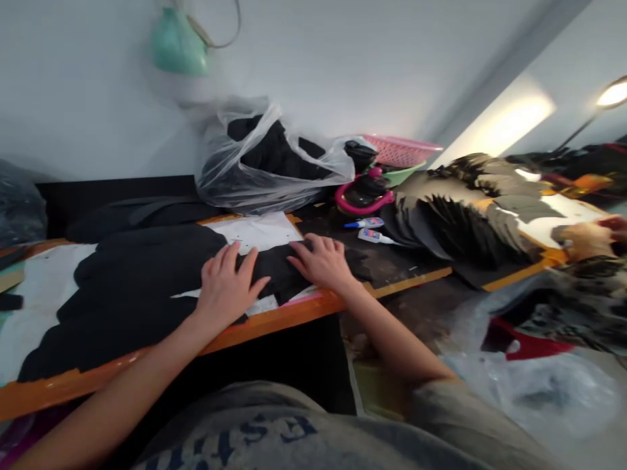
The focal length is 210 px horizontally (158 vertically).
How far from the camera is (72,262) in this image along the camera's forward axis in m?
0.344

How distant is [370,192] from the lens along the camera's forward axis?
21.66 inches

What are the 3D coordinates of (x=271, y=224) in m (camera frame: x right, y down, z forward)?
(-0.109, -0.036, 0.534)

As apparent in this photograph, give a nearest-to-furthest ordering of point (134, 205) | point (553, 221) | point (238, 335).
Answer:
point (238, 335) → point (134, 205) → point (553, 221)

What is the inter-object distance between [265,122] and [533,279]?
2.980 feet

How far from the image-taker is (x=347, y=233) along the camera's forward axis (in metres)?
0.578

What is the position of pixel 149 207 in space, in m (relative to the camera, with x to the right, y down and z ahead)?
(-0.367, -0.082, 0.435)

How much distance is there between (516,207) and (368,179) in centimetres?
73.7

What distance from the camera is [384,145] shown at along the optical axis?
2.127 feet

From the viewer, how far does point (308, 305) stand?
1.332 feet

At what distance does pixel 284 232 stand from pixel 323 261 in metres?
0.176

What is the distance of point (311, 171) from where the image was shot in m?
0.523

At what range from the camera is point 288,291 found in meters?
0.405

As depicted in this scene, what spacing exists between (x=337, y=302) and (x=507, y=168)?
3.700ft

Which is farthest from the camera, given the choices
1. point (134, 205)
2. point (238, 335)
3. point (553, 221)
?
point (553, 221)

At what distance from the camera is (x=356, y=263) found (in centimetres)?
49.6

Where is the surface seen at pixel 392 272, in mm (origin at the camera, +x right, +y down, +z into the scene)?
(175, 114, 513)

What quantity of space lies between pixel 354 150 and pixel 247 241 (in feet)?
1.296

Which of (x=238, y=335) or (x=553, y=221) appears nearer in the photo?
(x=238, y=335)

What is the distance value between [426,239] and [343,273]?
0.966 feet

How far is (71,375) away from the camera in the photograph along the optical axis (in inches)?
9.71

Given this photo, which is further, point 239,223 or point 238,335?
point 239,223

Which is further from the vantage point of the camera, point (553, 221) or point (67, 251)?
point (553, 221)
